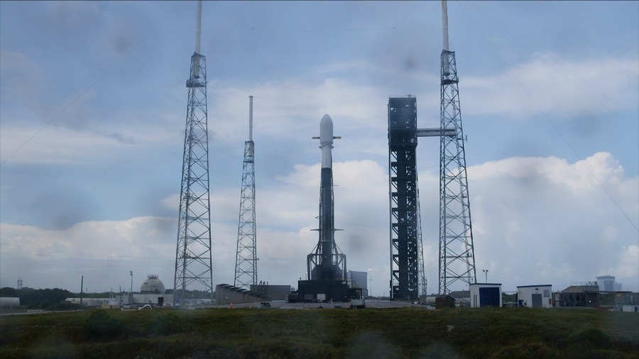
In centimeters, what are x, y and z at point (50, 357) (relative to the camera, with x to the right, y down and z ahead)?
(-1441, 955, 3594)

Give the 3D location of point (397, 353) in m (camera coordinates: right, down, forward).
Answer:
(4.02, 9.00, 34.72)

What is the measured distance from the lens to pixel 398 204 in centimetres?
7975

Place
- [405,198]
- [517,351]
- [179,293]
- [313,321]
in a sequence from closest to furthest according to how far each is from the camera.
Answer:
[517,351]
[313,321]
[179,293]
[405,198]

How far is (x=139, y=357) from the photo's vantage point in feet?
119

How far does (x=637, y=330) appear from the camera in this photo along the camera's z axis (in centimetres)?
3625

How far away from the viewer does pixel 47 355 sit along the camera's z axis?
36.1 meters

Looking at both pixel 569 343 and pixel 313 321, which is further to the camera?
pixel 313 321

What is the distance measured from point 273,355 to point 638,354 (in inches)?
718

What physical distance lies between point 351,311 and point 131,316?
15008 mm

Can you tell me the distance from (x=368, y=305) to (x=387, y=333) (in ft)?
87.1

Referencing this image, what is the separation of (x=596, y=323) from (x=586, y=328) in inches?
162

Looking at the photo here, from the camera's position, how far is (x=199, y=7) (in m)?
62.7

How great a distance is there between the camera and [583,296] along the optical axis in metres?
64.0

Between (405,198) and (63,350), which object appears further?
(405,198)

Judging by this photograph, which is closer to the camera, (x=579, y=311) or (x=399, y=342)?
(x=399, y=342)

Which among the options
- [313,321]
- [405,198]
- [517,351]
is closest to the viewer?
[517,351]

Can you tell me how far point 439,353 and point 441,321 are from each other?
16.4ft

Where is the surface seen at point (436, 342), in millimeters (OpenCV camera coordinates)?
(6391, 8916, 36781)

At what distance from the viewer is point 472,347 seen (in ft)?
117

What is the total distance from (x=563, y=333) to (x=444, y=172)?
32.0 m

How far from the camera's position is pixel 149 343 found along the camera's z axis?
3728 cm

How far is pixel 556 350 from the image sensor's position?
1344 inches
